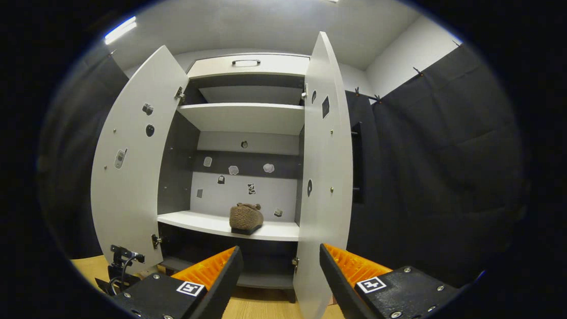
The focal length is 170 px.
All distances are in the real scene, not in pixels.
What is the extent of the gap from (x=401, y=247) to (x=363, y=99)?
1210 mm

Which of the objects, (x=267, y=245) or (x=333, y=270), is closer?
(x=333, y=270)

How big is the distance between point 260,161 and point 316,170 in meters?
0.492

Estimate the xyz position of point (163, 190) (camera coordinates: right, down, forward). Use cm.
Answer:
(-42.4, 11.5, 44.9)

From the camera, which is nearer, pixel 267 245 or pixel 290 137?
pixel 267 245

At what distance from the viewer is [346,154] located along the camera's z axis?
0.633 ft

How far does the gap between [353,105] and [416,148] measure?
586mm

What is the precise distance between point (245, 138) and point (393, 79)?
74.43 inches

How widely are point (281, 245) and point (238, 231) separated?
1.048 ft

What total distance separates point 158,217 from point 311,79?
0.692 m

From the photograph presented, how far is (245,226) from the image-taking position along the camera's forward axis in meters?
0.390

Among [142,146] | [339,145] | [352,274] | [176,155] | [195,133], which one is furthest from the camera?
[195,133]

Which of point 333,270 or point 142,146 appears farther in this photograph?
point 142,146

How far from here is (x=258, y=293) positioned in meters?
0.400

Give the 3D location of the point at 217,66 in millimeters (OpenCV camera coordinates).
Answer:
(-257, -430, 513)

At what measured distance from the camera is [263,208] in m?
0.726

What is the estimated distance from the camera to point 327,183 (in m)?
0.244

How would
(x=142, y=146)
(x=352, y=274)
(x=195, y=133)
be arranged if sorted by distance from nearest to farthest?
(x=352, y=274) < (x=142, y=146) < (x=195, y=133)

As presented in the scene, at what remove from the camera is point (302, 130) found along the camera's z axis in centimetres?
69.7

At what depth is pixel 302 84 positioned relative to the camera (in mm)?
584

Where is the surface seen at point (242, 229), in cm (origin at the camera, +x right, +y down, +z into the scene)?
(-11.3, 22.2, 40.3)

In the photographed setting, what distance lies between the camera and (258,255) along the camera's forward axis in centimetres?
57.3

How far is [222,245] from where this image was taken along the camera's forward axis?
60.4 centimetres
